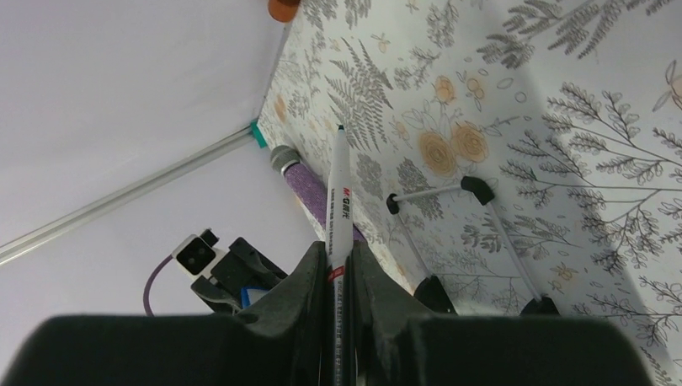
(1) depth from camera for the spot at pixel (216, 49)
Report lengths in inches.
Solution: 16.0 in
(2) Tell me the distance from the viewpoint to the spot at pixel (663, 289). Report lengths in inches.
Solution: 6.8 in
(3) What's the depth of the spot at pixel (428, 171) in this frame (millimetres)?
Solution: 302 mm
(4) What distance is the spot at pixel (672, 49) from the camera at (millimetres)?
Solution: 126 mm
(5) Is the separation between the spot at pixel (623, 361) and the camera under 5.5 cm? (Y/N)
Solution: Y
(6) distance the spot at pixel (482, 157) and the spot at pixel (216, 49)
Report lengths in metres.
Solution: 0.318 m
